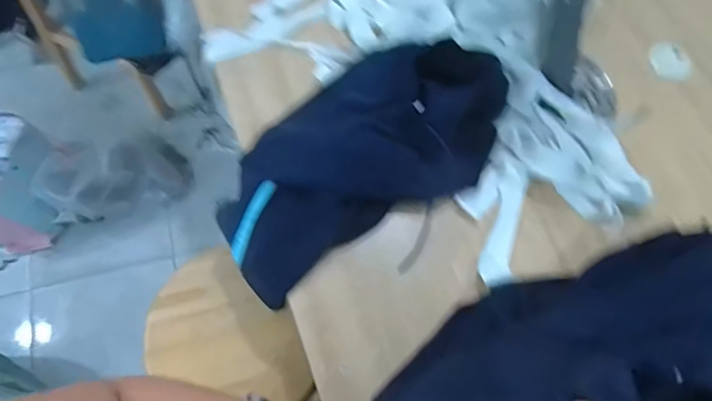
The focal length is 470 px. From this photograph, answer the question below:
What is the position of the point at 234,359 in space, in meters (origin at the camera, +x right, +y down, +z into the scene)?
(-0.182, 0.239, 0.706)

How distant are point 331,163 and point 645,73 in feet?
1.716

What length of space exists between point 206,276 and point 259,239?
0.589ft

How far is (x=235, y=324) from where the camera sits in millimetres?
723

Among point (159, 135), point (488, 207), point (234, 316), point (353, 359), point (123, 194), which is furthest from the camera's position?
point (159, 135)

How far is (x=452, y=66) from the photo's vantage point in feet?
2.205

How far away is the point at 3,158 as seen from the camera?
1248 mm

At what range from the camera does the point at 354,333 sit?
602 mm

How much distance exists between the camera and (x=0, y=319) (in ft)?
4.487

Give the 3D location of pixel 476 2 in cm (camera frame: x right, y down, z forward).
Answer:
(17.1, -28.2, 66.9)

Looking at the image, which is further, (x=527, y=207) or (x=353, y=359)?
(x=527, y=207)

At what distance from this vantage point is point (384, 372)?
0.581m

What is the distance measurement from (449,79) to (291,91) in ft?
0.791

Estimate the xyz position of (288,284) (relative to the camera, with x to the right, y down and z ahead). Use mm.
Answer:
(-89, 111, 623)

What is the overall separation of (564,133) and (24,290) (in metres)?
1.496

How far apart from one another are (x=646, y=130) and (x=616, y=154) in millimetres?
111

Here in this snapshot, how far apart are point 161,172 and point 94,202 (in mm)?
204

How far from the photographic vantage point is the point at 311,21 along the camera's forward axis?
768 mm

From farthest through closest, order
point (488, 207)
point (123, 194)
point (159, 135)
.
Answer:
point (159, 135), point (123, 194), point (488, 207)

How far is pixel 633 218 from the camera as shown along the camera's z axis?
64.4 centimetres

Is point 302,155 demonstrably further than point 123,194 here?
No

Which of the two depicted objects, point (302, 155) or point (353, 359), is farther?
point (302, 155)

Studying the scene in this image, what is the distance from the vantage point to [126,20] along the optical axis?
3.326 ft
